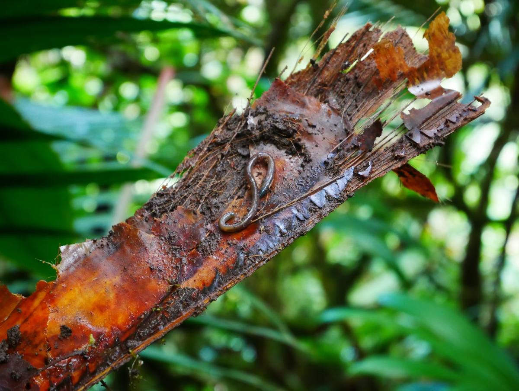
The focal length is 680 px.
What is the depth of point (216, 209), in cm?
32.3
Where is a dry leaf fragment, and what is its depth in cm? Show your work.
Location: (416, 181)
Edge pixels: (398, 167), (438, 199)
Span in the image = √((438 - 398)² + (199 - 167)²) = 51 px
True span ≈ 2.6 cm
Depth = focal length · true span / span in the image = 680 · 2.6 / 51 = 34.7 cm
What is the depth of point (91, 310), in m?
0.291
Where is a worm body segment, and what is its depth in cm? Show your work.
Location: (254, 193)
Edge pixels: (231, 231), (270, 155)
Span in the image = √((270 - 231)² + (231 - 155)²) = 85 px
True span ≈ 4.0 cm
Depth = focal length · true span / span in the image = 680 · 4.0 / 85 = 32.0 cm
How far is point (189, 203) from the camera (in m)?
0.325
